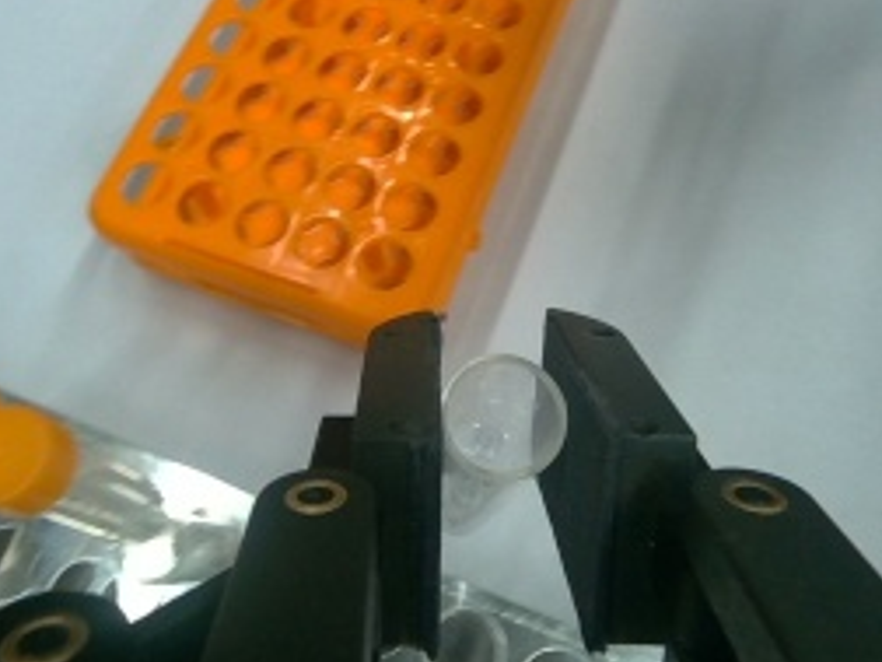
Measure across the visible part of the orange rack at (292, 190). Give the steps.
Real size ≈ 12.6 cm
Edges: (203, 18), (508, 142)
Apparent size = √((508 − 203)² + (142 − 18)²) = 329 px
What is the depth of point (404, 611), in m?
0.079
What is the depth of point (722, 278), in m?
0.293
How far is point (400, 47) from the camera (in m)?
0.281
